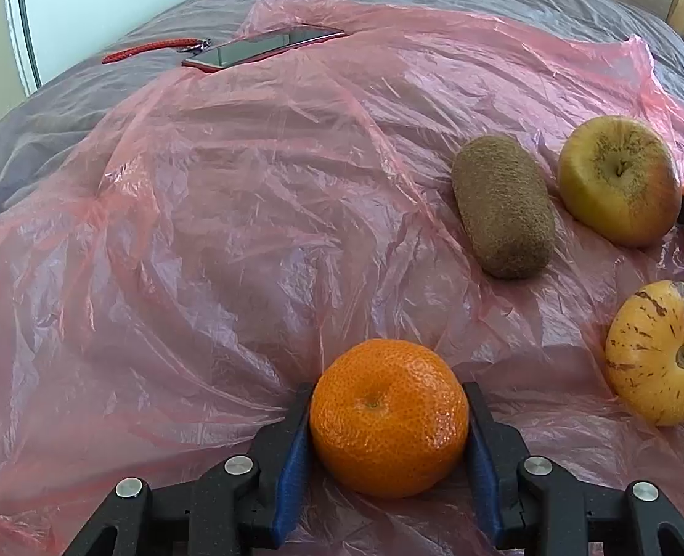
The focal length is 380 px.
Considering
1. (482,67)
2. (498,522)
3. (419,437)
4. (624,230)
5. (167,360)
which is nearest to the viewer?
(498,522)

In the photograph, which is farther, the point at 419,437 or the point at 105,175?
the point at 105,175

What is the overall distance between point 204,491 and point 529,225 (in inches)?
5.35

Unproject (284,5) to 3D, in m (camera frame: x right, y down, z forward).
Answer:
(-0.082, -0.340, 0.380)

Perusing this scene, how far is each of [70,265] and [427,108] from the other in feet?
0.632

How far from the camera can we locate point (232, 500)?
6.6 centimetres

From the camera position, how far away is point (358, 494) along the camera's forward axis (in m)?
0.090

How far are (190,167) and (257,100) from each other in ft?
0.203

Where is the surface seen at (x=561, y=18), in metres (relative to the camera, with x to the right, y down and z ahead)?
(0.501, -0.642, 0.640)

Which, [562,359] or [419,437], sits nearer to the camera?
[419,437]

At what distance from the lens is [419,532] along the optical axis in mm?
82

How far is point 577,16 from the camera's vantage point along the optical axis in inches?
30.19

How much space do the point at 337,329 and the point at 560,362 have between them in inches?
3.07

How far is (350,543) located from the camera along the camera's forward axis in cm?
7.9

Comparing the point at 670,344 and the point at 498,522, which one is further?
the point at 670,344

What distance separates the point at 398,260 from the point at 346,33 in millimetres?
325

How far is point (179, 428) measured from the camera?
94 mm

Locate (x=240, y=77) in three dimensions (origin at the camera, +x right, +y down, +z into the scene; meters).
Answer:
(-0.068, -0.129, 0.216)

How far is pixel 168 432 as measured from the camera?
93mm

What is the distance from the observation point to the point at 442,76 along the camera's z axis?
0.223 meters

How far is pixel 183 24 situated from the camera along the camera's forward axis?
1.205 feet

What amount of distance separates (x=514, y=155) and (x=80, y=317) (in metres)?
0.188

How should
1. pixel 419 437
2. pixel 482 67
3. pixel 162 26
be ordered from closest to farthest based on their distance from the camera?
pixel 419 437 → pixel 482 67 → pixel 162 26
